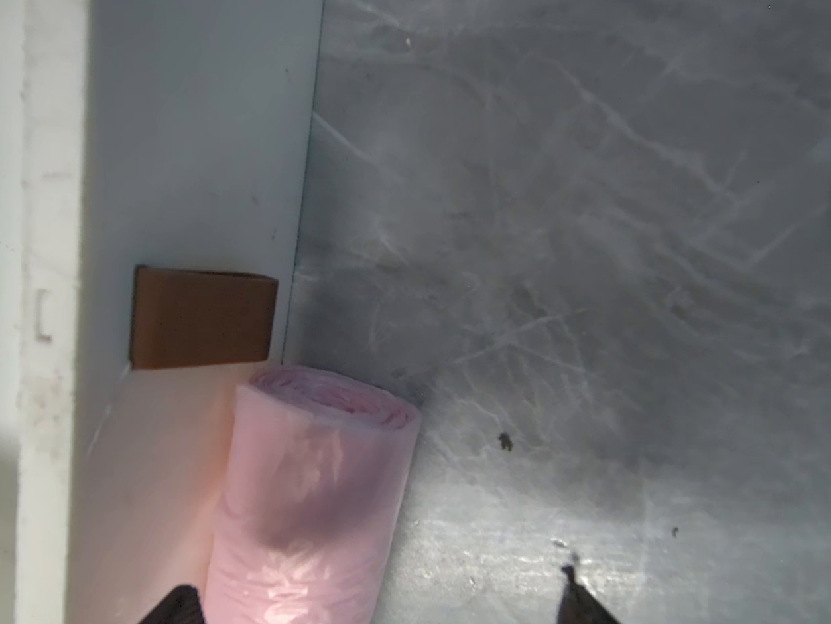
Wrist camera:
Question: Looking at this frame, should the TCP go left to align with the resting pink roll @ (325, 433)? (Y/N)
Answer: Y.

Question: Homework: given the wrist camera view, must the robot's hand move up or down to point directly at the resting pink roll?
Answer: up

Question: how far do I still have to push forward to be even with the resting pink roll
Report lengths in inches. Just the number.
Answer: 1

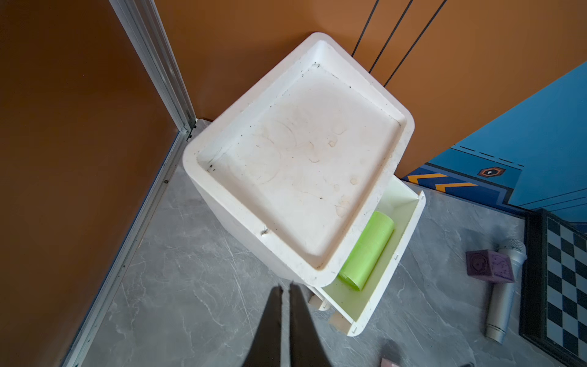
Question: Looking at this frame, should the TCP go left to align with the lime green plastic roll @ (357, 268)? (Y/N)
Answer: N.

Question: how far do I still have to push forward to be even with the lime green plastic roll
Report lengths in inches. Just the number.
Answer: 7

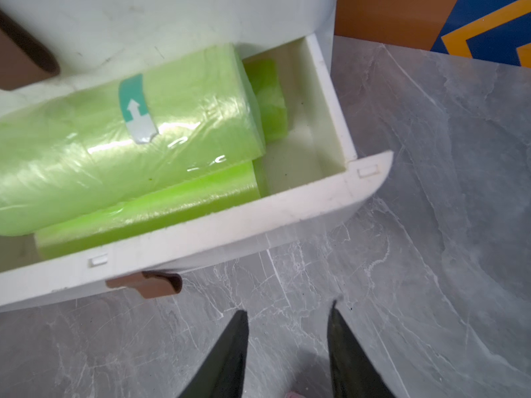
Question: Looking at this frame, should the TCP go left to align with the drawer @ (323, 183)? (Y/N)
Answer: N.

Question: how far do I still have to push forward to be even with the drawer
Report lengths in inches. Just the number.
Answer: 1

